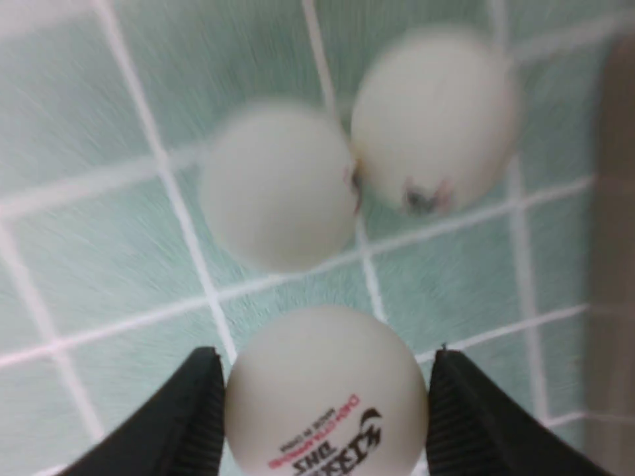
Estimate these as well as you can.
| dist the printed ball at [327, 390] to the spot at [361, 276] (cm) | 8 |
| distance from camera to the printed ball at [327, 390] (cm) | 10 |
| the spot at [213, 250] camera range (cm) | 17 |
| the spot at [167, 199] distance from viewpoint (cm) | 16 |
| the spot at [12, 194] depth (from camera) (cm) | 15 |
